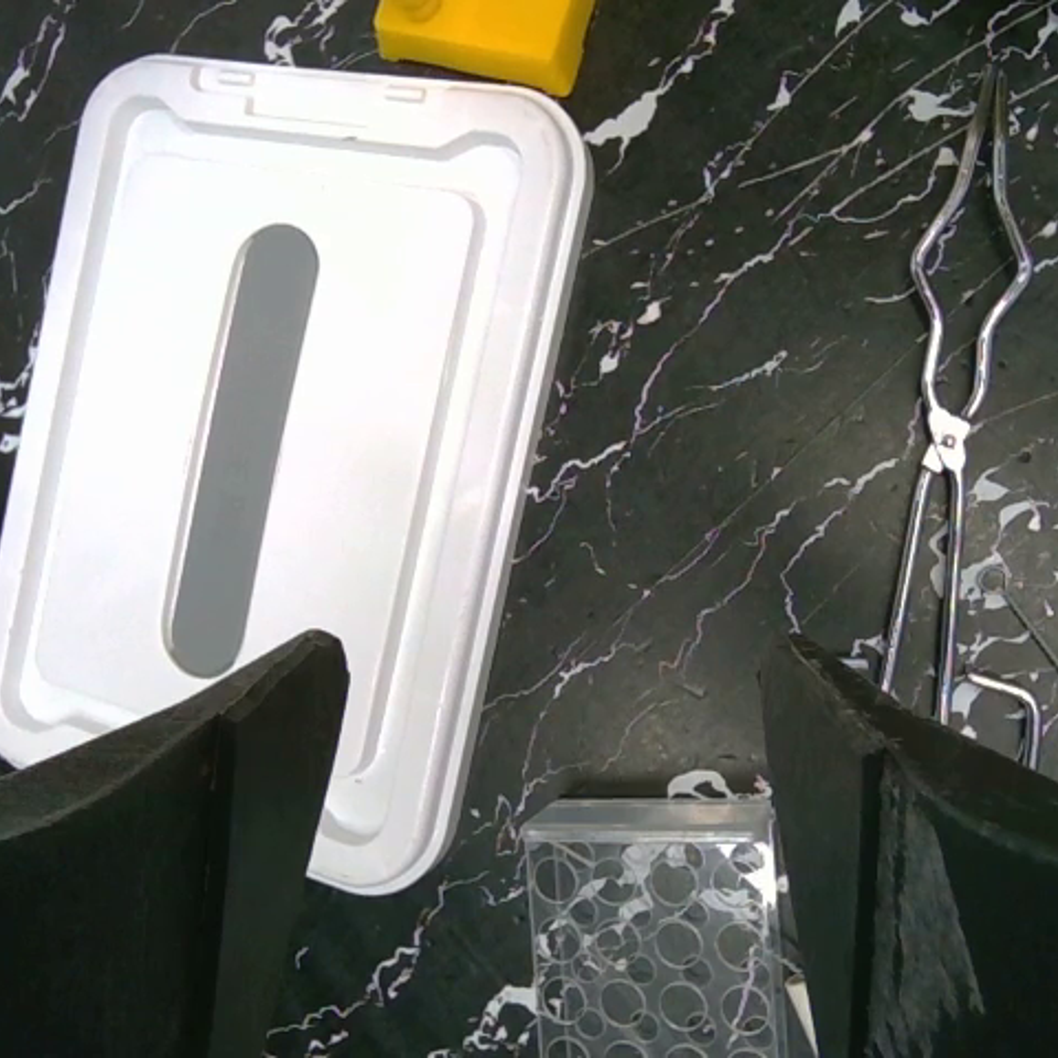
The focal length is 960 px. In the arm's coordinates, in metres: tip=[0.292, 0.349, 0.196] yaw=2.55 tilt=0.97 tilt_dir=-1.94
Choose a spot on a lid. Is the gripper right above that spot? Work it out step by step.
Lid: pixel (318, 241)
Going straight down, the gripper lands at: (725, 625)
Gap right in the picture ≈ -0.143 m
Gap up in the picture ≈ 0.139 m
Picture right, in the arm's axes = (cos(yaw), sin(yaw)) = (cos(2.55), sin(2.55)) = (-0.830, 0.558)
Picture up, in the arm's axes = (-sin(yaw), cos(yaw)) = (-0.558, -0.830)
Move = gap right × picture right + gap up × picture up = -0.143 × (-0.830, 0.558) + 0.139 × (-0.558, -0.830) = (0.041, -0.195) m
Target = tip + move = (0.292, 0.349) + (0.041, -0.195) = (0.333, 0.154) m
Distance to move = √(0.041² + (-0.195)²) = 0.199 m
Lined up (within 0.02 m)? 0.199 ≥ 0.02, so no
